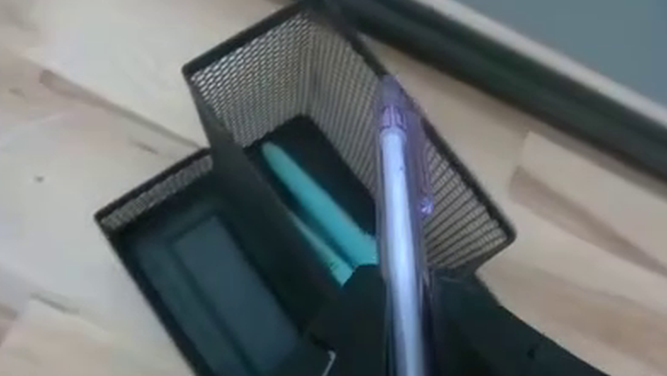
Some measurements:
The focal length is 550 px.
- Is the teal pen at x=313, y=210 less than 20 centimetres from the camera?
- No
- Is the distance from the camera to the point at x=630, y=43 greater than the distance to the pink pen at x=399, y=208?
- Yes
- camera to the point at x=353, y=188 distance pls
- I'd estimate 26.7 centimetres.
